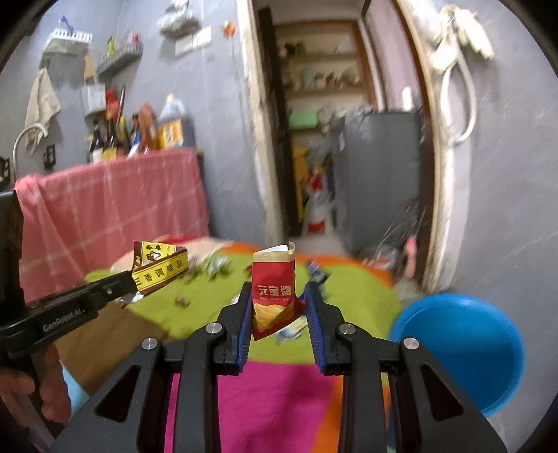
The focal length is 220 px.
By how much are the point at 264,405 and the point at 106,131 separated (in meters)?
0.97

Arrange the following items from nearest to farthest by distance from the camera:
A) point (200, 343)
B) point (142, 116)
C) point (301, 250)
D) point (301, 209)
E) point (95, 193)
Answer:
point (200, 343) < point (95, 193) < point (142, 116) < point (301, 250) < point (301, 209)

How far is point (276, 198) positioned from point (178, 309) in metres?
0.60

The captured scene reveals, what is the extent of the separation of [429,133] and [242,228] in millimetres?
873

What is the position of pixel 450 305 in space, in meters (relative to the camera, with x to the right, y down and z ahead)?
(0.332, 0.139, 0.290)

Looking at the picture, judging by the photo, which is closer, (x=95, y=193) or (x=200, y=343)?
(x=200, y=343)

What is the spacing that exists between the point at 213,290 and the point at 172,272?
0.17 m

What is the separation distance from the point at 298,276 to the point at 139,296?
251mm

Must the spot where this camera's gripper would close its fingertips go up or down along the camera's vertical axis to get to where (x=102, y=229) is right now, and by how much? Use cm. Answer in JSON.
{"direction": "up", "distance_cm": 4.2}

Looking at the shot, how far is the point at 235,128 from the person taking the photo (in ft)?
2.29

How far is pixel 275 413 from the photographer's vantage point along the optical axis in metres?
0.14

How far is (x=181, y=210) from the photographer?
1.989ft

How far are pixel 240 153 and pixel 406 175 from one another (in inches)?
34.30

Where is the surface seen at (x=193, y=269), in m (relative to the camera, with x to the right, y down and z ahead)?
(-0.147, 0.065, 0.357)

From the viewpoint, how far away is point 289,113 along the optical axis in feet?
5.46

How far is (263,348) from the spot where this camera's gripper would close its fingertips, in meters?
0.13

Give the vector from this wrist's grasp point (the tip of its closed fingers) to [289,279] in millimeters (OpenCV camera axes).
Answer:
(5, -15, -32)

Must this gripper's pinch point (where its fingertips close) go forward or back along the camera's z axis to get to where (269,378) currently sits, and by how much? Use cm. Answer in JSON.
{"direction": "forward", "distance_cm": 4.6}

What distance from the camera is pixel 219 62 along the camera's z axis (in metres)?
0.60

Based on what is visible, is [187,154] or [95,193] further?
[187,154]

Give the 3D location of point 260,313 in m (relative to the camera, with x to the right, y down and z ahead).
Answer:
(-0.008, 0.038, 0.096)

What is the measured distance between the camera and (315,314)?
0.290ft

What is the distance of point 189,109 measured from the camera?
0.68 m

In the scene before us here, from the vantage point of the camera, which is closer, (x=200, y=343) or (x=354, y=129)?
(x=200, y=343)

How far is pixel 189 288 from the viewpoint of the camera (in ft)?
1.07

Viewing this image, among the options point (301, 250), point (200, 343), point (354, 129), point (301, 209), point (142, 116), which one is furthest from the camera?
point (301, 209)

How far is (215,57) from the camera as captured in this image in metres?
0.59
